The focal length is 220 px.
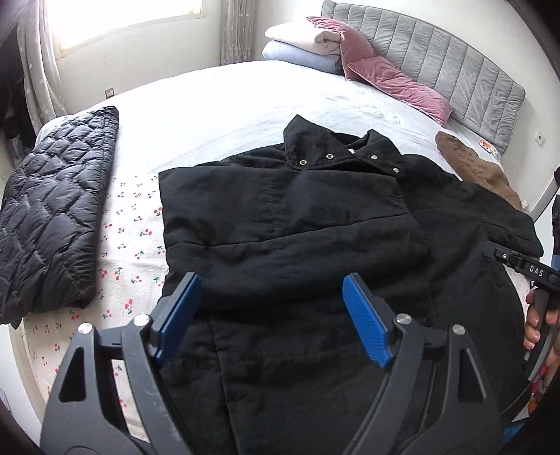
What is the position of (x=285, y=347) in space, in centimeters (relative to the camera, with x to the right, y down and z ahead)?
(1.3, 11.4, 17.7)

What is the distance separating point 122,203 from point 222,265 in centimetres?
22.8

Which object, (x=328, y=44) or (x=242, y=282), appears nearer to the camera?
(x=242, y=282)

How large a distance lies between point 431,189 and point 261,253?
1.299 ft

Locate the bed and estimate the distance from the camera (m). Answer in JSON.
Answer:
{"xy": [217, 98], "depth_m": 0.608}

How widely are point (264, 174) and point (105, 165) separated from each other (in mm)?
315

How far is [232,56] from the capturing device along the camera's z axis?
1.828m

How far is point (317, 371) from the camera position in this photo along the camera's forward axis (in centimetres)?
16.6

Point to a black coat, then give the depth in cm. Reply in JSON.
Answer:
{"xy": [298, 224], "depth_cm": 25.2}

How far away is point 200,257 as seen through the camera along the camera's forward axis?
0.699 ft

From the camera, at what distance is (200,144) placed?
16.51 inches

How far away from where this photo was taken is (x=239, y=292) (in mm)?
196

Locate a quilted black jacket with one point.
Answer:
(53,217)

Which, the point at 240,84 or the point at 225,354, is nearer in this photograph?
the point at 225,354

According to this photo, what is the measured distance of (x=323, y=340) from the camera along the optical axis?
0.598ft

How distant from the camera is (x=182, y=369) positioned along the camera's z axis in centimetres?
14.8

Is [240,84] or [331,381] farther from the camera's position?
[240,84]

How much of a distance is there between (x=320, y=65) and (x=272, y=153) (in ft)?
3.857

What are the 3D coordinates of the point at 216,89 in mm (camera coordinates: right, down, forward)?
(-205, -504, 671)

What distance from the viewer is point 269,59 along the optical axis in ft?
4.075
